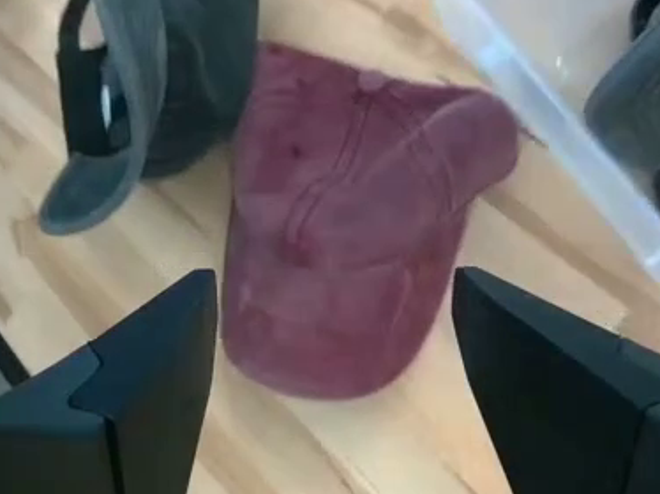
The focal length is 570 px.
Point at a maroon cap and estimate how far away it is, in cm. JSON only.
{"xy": [371, 150], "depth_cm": 33.2}
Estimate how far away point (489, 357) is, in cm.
9.1
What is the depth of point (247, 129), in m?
0.352
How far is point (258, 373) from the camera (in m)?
0.334
